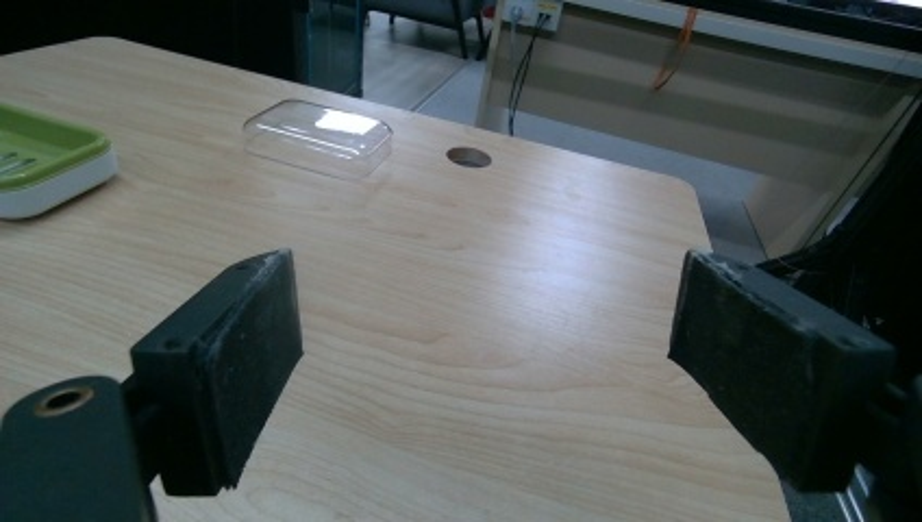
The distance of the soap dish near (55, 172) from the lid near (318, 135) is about 8 inches.
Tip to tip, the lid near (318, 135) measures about 5 inches.
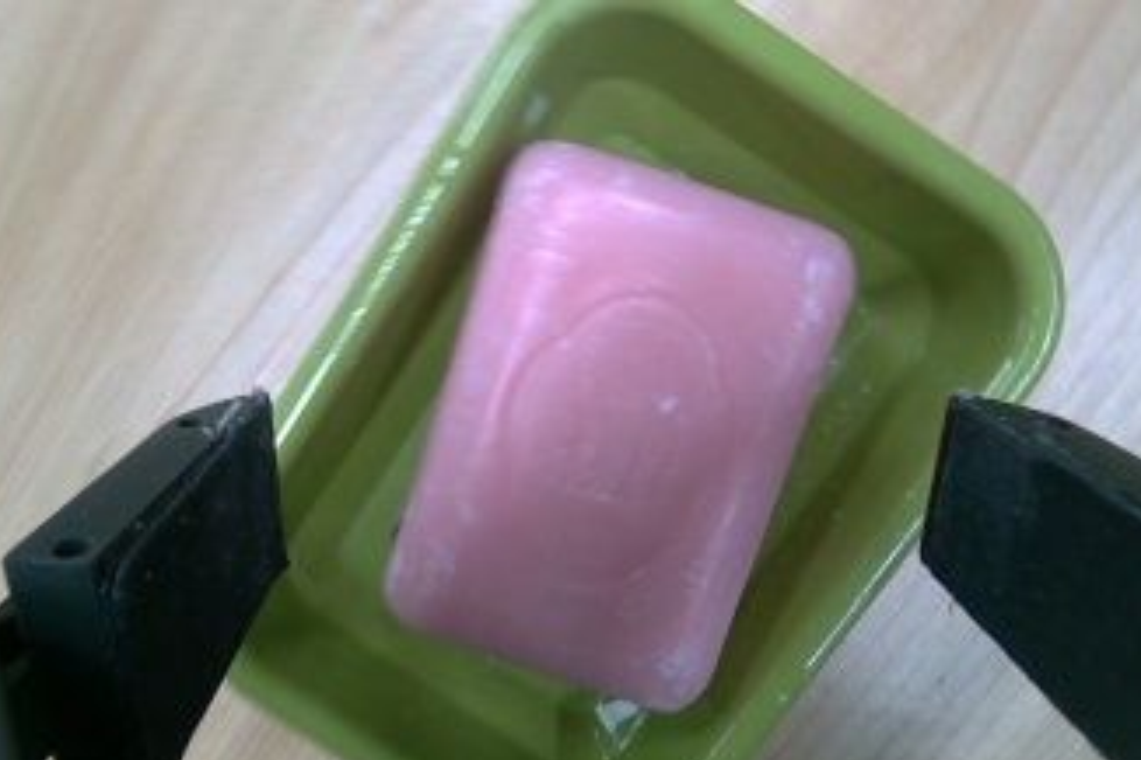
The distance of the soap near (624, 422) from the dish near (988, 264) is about 2 inches.
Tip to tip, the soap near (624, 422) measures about 3 inches.
